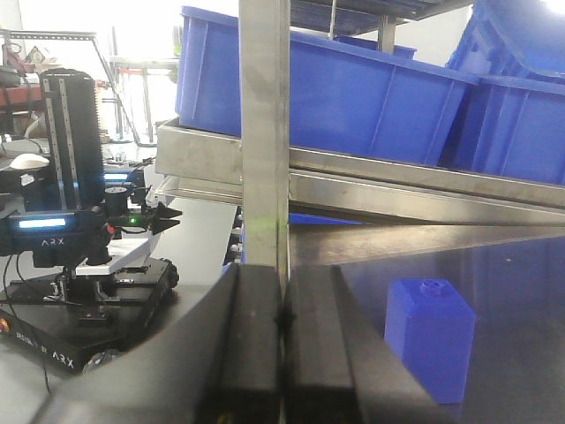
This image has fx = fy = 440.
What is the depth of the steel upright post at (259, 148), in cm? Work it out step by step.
Real size ≈ 6.1 cm
Edge pixels: (241, 148), (288, 148)
Size in the image = 288 - 241 = 47 px
Distance = focal length · real size / size in the image = 440 · 6.1 / 47 = 57.1 cm
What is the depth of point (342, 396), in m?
0.067
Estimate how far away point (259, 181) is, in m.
0.585
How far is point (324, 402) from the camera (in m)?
0.069
